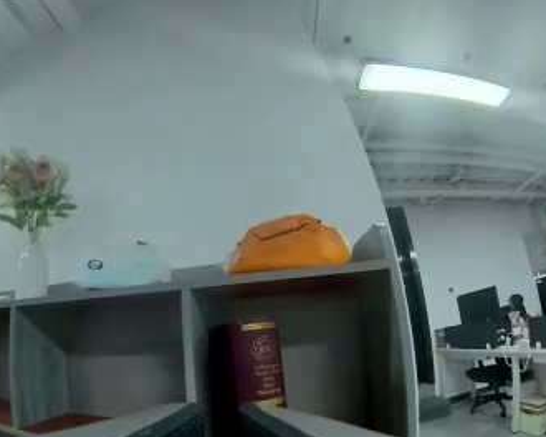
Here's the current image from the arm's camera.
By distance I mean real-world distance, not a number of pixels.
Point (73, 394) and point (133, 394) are 140 millimetres apart.
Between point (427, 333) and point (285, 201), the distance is 3366 millimetres.
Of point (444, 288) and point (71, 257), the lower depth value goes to point (71, 257).
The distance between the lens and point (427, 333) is 2818 millimetres.
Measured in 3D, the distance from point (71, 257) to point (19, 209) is 151 millimetres.
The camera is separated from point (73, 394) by 296 millimetres.
